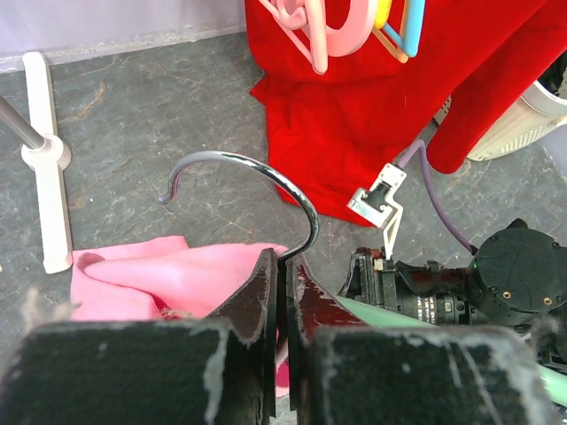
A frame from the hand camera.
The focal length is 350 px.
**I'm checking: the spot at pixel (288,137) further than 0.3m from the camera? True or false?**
True.

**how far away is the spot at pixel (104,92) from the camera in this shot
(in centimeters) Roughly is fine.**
58cm.

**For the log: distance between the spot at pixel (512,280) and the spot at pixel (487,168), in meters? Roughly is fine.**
0.51m.

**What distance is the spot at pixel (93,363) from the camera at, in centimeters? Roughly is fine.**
3cm.

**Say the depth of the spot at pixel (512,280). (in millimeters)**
218mm.

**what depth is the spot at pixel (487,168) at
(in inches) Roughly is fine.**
26in.

